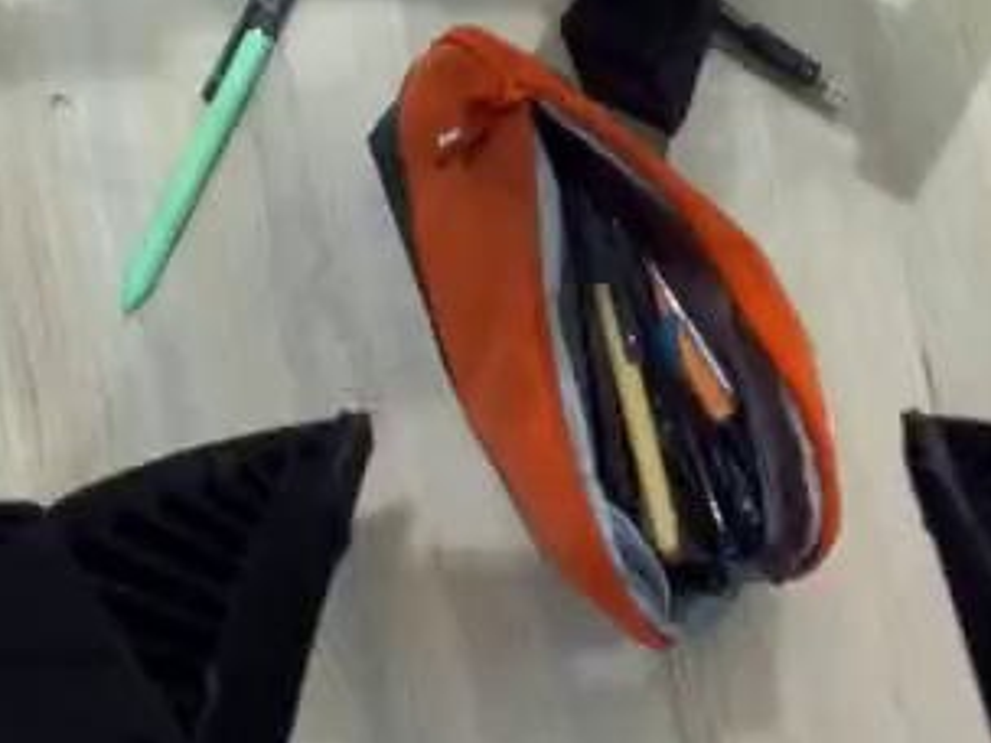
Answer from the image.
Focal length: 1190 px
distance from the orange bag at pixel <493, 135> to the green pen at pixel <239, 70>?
About 12.0 cm.
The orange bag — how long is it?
About 21.5 cm.
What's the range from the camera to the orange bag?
About 39.5 cm.
